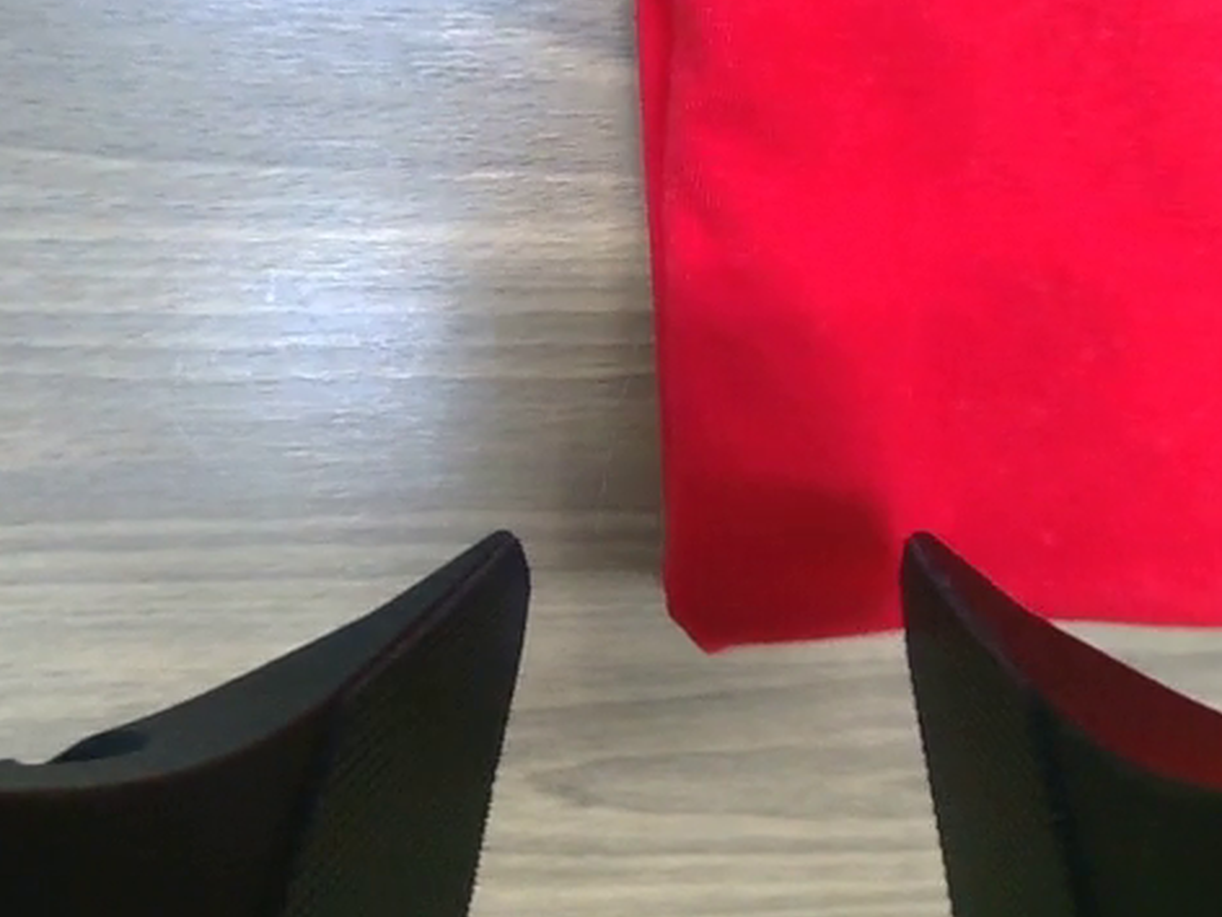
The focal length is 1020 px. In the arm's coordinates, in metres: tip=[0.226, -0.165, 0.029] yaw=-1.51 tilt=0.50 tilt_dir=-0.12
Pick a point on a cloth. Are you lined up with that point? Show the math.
Cloth: pixel (1109, 146)
Spot straight below the gripper: (701, 517)
Error right in the image ≈ 0.059 m
Error up in the image ≈ 0.057 m
Image right, in the arm's axes = (cos(yaw), sin(yaw)) = (cos(-1.51), sin(-1.51)) = (0.061, -0.998)
Image up, in the arm's axes = (-sin(yaw), cos(yaw)) = (0.998, 0.061)
Move = error right * image right + error up * image up = 0.059 * (0.061, -0.998) + 0.057 * (0.998, 0.061) = (0.060, -0.055) m
Goal = tip + move = (0.226, -0.165) + (0.060, -0.055) = (0.286, -0.220) m
Length of the move = sqrt(0.060^2 + (-0.055)^2) = 0.081 m
Lined up (within 0.02 m)? 0.081 >= 0.02, so no
